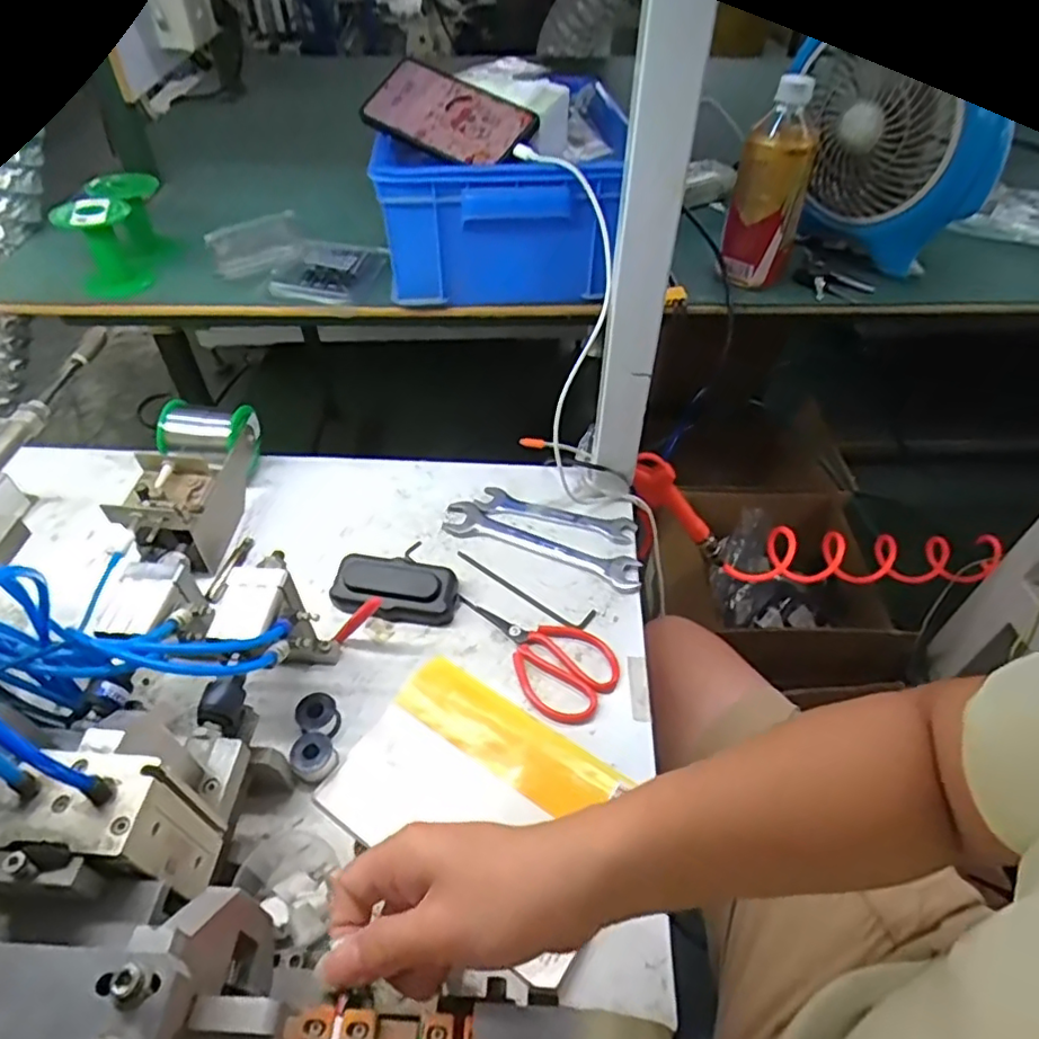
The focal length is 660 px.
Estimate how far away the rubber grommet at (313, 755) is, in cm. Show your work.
Edge pixels: (313, 731), (313, 785)
Physical span across the line of sight ≈ 3.9 cm
Apparent span = 785 - 731 = 54 px
Distance = focal length · physical span / apparent span = 660 · 3.9 / 54 = 47.7 cm
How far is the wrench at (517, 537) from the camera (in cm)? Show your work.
Edge pixels: (446, 512), (639, 577)
Physical span across the line of sight ≈ 19.6 cm
Apparent span = √((639 - 446)² + (577 - 512)²) = 204 px
Distance = focal length · physical span / apparent span = 660 · 19.6 / 204 = 63.4 cm
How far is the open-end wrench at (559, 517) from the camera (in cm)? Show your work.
Edge pixels: (485, 499), (635, 534)
Physical span across the line of sight ≈ 15.3 cm
Apparent span = √((635 - 485)² + (534 - 499)²) = 154 px
Distance = focal length · physical span / apparent span = 660 · 15.3 / 154 = 65.6 cm
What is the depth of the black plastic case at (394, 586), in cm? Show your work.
Edge pixels: (335, 577), (456, 602)
Physical span across the line of sight ≈ 10.9 cm
Apparent span = √((456 - 335)² + (602 - 577)²) = 124 px
Distance = focal length · physical span / apparent span = 660 · 10.9 / 124 = 58.0 cm
